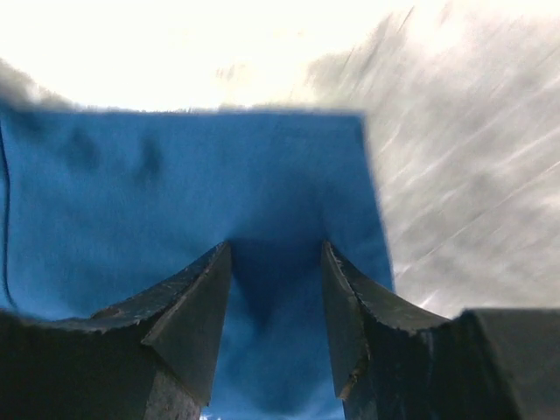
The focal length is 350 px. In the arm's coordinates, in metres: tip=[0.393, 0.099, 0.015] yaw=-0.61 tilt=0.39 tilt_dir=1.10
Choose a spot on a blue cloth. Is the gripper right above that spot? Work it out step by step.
Blue cloth: at (117, 197)
Going straight down, the gripper lands at: (274, 250)
Offset right in the image: about -0.064 m
Offset up in the image: about 0.025 m
Image right, in the arm's axes = (cos(yaw), sin(yaw)) = (cos(-0.61), sin(-0.61)) = (0.820, -0.573)
Image up, in the arm's axes = (-sin(yaw), cos(yaw)) = (0.573, 0.820)
Move = offset right * image right + offset up * image up = -0.064 * (0.820, -0.573) + 0.025 * (0.573, 0.820) = (-0.038, 0.057) m
New position = tip + move = (0.393, 0.099) + (-0.038, 0.057) = (0.355, 0.156) m
Distance to move = sqrt((-0.038)^2 + 0.057^2) = 0.069 m
Lined up (within 0.02 m)? 0.069 >= 0.02, so no
